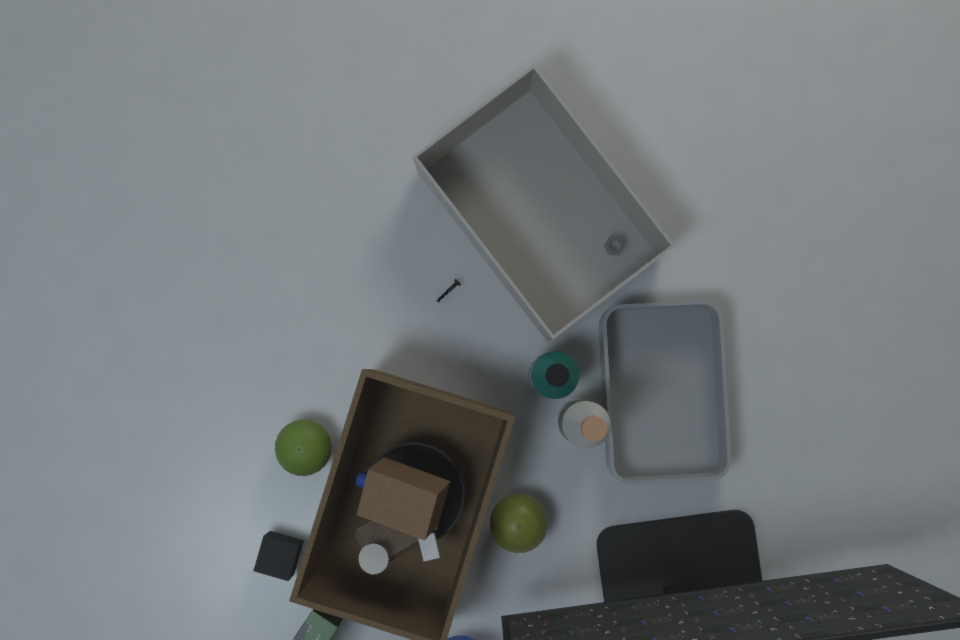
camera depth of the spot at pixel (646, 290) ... 1.59 m
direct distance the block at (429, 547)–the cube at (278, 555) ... 0.21 m
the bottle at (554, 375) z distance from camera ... 1.45 m
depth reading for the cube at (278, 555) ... 1.52 m
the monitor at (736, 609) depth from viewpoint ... 1.33 m
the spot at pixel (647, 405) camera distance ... 1.58 m
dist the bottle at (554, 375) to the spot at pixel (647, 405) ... 0.20 m
